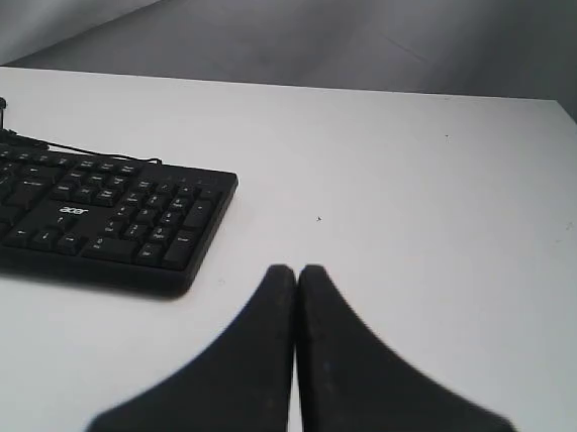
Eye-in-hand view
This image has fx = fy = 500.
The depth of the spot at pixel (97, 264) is 34.8 cm.
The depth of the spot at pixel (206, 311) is 34.1 cm.
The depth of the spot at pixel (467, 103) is 63.8 cm.
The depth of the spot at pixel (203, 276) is 36.8 cm.
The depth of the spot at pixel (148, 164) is 45.2 cm.
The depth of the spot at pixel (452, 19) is 79.8 cm.
